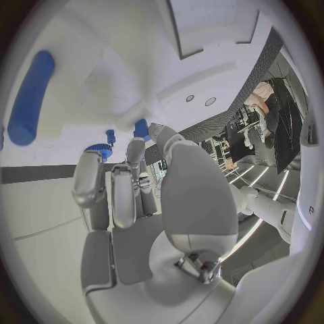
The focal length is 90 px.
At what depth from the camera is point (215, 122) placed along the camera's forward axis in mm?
291

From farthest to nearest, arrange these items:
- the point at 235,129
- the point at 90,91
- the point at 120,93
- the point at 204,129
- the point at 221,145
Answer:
the point at 221,145, the point at 235,129, the point at 204,129, the point at 120,93, the point at 90,91

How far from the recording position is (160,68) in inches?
2.76

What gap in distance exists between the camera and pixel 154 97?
0.104 metres

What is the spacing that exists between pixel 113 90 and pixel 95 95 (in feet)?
0.063

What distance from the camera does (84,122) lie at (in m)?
0.088

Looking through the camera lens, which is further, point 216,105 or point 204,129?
point 204,129

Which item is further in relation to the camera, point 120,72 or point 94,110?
point 94,110

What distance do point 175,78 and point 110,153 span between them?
169mm

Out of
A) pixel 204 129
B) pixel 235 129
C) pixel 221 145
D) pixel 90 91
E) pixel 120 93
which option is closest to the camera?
pixel 90 91

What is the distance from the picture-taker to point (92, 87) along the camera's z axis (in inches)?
2.32

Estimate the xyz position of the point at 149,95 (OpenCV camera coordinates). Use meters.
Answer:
(-0.012, -0.065, 0.099)

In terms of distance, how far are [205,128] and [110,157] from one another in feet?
1.138

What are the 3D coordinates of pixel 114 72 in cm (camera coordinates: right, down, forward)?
(-3.8, -6.2, 5.8)

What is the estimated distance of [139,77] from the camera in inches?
2.86

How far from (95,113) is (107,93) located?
29 mm

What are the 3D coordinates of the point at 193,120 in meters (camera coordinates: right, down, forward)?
(0.078, -0.077, 0.189)

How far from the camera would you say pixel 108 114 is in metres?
0.102

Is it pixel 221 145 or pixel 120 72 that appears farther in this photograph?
pixel 221 145

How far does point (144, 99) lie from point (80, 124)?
87mm

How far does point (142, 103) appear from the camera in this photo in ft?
0.348

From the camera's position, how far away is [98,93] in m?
0.068

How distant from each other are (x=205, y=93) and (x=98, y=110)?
14.6cm
